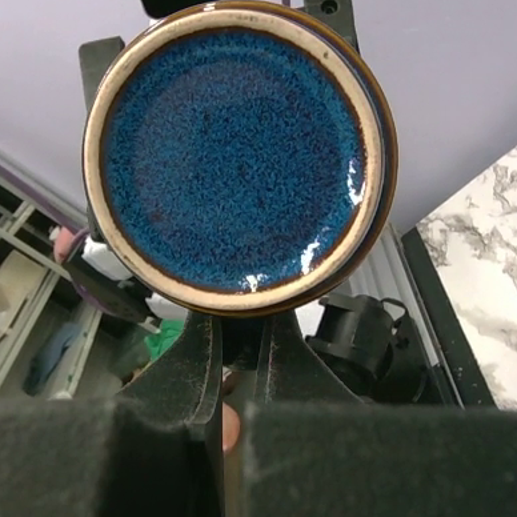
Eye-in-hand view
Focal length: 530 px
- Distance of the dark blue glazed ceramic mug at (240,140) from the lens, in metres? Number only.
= 0.095
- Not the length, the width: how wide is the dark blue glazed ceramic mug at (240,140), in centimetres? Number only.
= 5.6
